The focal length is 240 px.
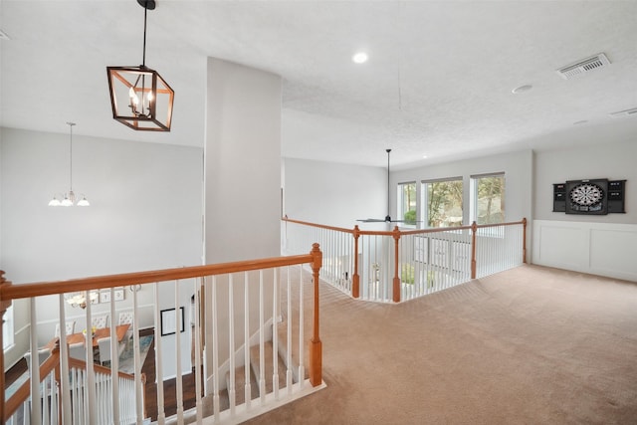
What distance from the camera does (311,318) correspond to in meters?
2.87

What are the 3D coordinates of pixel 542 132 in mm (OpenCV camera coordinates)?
(4157, -1475, 4441)

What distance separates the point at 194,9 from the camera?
1719 mm

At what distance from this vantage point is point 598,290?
3.78 metres

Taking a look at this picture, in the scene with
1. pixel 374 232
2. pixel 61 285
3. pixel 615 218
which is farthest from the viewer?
pixel 615 218

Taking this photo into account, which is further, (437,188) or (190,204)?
(437,188)

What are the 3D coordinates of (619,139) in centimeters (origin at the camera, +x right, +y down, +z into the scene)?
(536, -129, 427)

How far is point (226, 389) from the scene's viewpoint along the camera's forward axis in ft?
7.11

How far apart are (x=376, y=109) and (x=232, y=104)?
6.92ft

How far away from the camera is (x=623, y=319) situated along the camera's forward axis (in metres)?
2.80

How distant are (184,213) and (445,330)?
5.72 metres

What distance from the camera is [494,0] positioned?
5.42ft

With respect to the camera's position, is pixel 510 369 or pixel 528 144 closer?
pixel 510 369

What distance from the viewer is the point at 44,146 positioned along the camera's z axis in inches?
183

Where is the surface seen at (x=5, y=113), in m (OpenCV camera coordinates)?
(-4.89, -1.54, 3.75)

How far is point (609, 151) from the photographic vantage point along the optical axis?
4.40 m

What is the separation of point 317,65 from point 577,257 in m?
6.17

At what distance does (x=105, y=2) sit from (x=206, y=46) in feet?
2.19

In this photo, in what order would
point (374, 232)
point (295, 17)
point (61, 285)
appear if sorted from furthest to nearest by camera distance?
point (374, 232)
point (295, 17)
point (61, 285)

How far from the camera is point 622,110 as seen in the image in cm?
343

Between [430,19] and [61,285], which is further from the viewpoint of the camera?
[430,19]

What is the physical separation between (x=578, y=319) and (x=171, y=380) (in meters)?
7.21

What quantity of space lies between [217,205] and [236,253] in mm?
500
